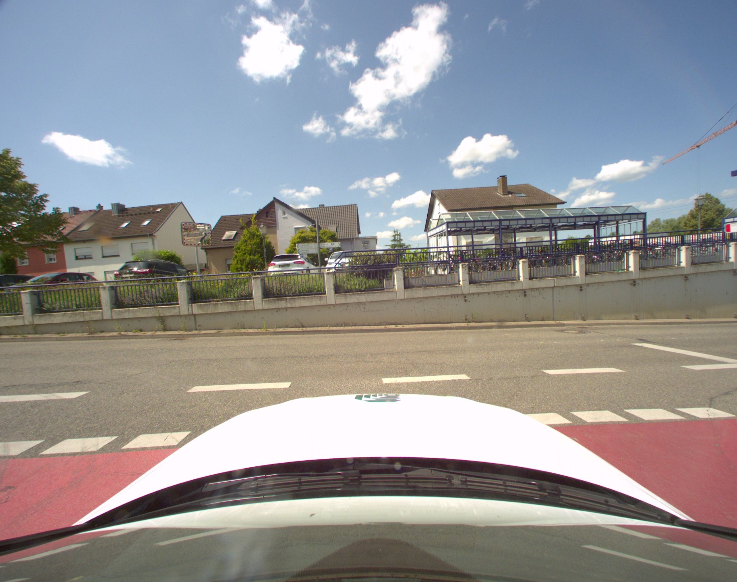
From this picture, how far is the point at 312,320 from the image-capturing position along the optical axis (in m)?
10.1

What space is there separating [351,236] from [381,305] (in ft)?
66.8

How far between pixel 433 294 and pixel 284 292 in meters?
5.56

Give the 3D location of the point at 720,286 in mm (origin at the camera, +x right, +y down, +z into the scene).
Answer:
(15579, -129, 12375)

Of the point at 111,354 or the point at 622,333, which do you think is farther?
the point at 622,333

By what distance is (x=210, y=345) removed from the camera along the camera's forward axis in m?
7.80

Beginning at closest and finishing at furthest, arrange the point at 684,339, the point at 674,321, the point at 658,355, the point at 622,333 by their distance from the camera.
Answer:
the point at 658,355, the point at 684,339, the point at 622,333, the point at 674,321

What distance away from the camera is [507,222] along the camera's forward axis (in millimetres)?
13603

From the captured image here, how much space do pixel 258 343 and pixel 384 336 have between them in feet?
12.5

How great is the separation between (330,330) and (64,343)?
8250mm

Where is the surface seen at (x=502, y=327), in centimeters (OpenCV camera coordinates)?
(488, 144, 1048)

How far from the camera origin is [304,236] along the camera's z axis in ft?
77.6

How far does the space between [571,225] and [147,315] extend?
22.2m

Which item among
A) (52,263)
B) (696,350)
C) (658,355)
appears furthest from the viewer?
(52,263)

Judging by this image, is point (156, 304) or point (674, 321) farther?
point (674, 321)

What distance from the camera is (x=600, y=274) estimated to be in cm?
1142

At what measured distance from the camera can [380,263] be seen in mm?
10807

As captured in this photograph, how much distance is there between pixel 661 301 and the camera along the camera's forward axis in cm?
1200

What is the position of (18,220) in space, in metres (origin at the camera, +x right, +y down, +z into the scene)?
(-15.26, -2.93, 11.86)

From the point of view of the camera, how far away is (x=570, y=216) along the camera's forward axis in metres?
14.0

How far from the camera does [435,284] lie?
10625 mm

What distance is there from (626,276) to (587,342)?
637 cm

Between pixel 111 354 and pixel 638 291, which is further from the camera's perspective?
pixel 638 291
